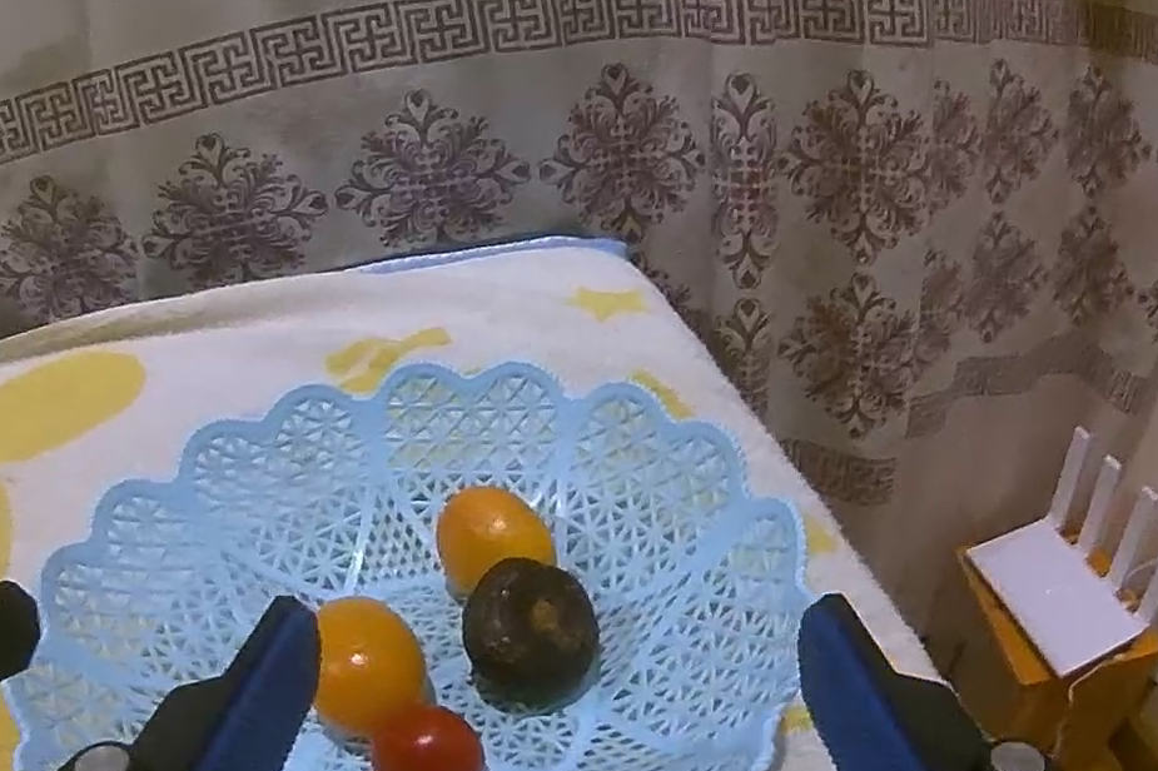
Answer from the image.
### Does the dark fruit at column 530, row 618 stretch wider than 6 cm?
No.

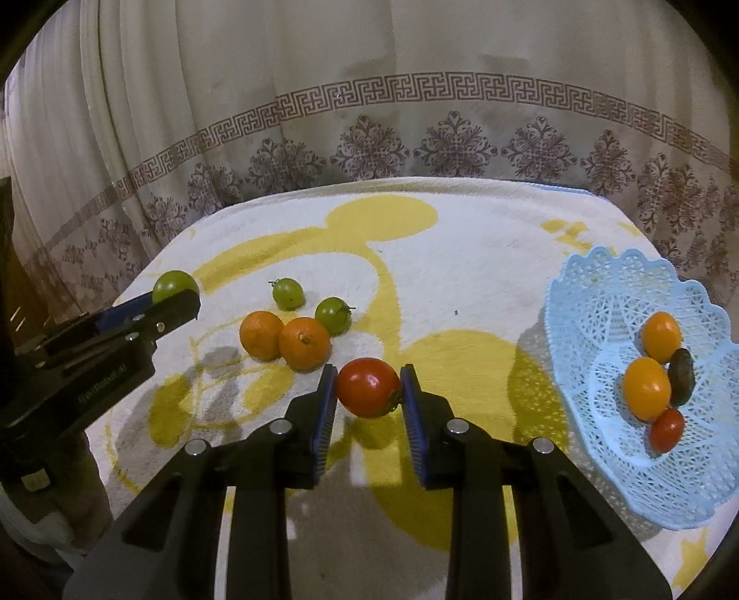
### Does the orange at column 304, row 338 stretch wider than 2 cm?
Yes.

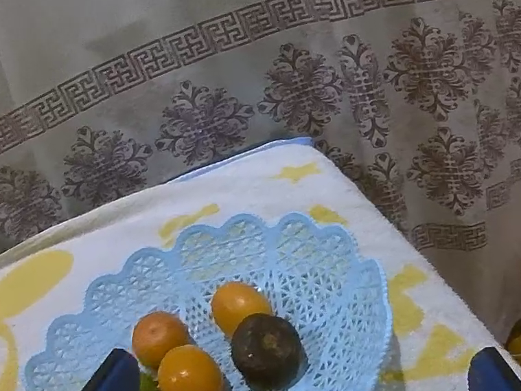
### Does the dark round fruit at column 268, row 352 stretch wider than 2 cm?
Yes.

